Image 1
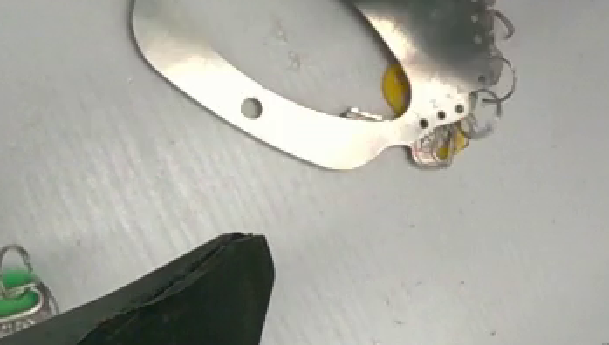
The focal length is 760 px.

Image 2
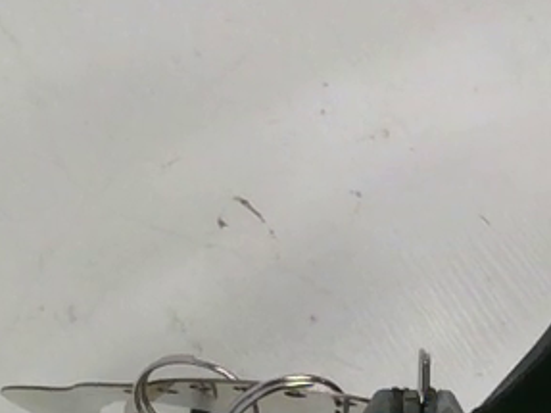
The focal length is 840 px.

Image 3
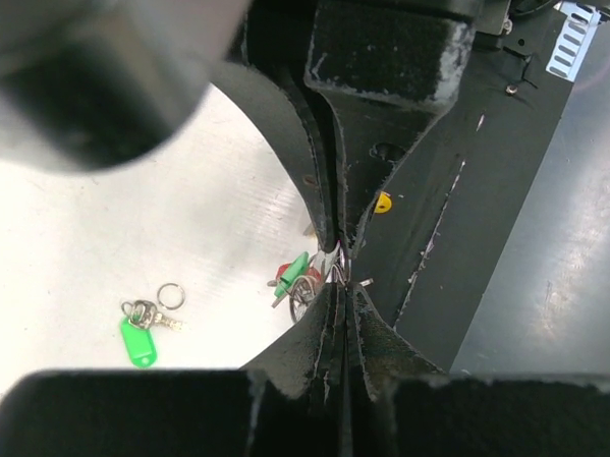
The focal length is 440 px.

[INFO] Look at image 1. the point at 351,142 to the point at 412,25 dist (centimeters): 6
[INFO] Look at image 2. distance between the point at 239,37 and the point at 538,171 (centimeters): 18
